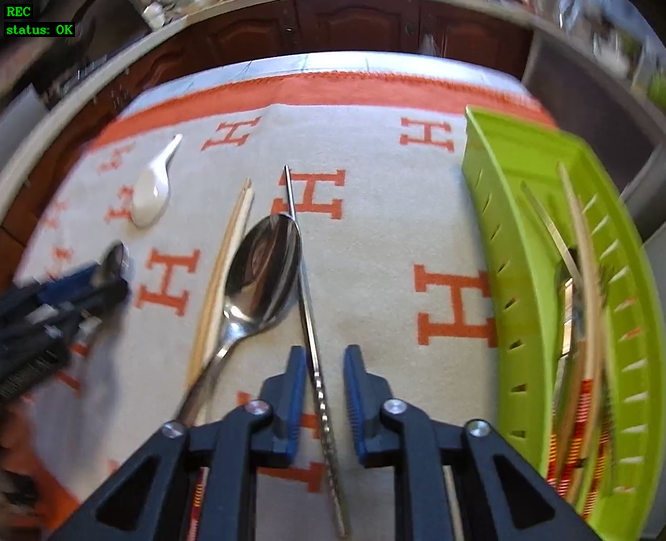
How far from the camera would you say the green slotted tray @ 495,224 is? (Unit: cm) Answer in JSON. {"answer_cm": 13.1}
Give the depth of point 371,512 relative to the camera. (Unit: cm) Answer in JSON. {"answer_cm": 9.1}
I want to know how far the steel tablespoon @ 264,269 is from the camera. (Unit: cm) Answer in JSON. {"answer_cm": 13.3}
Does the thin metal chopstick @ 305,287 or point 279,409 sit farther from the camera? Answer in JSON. {"answer": "thin metal chopstick @ 305,287"}
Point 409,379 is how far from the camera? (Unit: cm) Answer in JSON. {"answer_cm": 12.1}
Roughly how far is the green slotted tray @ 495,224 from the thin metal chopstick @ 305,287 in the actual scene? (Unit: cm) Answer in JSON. {"answer_cm": 11.0}
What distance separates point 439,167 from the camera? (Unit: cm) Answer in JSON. {"answer_cm": 18.3}
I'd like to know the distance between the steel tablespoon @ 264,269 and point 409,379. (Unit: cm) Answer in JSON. {"answer_cm": 8.8}
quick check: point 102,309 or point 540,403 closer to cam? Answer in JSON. {"answer": "point 540,403"}
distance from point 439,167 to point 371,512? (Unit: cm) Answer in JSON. {"answer_cm": 21.7}
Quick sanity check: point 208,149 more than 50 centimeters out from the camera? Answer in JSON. {"answer": false}
